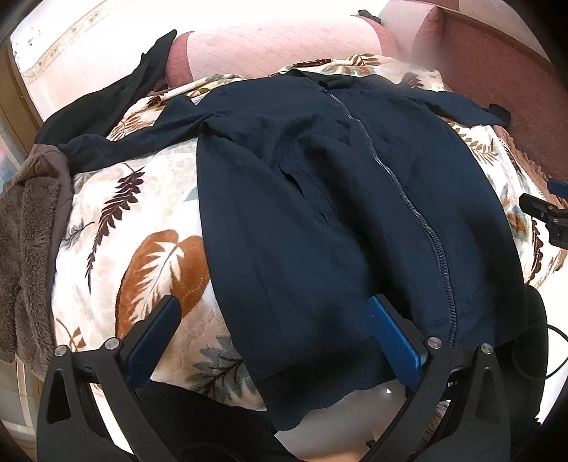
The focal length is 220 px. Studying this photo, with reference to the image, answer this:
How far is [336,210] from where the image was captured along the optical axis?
0.197 metres

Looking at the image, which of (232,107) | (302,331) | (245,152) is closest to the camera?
(302,331)

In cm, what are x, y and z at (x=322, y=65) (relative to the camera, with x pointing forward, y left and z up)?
(47.2, -13.3, 47.4)

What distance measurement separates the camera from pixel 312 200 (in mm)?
205

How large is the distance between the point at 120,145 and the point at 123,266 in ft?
0.773

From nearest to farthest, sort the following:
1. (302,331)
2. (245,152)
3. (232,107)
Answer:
(302,331), (245,152), (232,107)

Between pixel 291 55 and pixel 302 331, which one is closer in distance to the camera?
pixel 302 331

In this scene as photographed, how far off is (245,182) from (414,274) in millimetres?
181

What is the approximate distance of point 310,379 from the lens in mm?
138

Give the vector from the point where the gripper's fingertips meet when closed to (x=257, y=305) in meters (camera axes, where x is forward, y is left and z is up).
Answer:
(0.027, 0.012, -0.018)

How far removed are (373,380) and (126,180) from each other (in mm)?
399

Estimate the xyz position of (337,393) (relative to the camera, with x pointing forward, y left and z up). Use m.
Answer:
(0.131, -0.049, -0.123)

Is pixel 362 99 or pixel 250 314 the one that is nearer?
pixel 250 314

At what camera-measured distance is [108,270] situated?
200 millimetres

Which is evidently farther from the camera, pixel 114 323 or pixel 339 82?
pixel 339 82

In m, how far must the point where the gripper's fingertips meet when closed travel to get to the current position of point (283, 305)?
0.030

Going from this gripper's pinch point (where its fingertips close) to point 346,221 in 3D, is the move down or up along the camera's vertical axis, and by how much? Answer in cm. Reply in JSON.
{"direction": "up", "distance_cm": 4.6}

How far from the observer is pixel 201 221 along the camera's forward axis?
0.211 metres

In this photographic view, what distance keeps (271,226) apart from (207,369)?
0.139 m

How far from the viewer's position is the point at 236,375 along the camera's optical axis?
157mm

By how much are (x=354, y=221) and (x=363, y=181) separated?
0.040 meters

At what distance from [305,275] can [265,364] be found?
0.075 meters

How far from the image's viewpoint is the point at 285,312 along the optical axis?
6.00 inches

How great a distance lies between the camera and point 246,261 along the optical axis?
17.7 centimetres

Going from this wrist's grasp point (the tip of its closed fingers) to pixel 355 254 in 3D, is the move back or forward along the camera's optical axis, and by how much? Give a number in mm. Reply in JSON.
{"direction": "forward", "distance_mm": 37}

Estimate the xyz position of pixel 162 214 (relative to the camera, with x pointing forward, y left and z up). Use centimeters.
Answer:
(23.9, 13.5, 2.4)

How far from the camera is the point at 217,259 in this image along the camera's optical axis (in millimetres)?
185
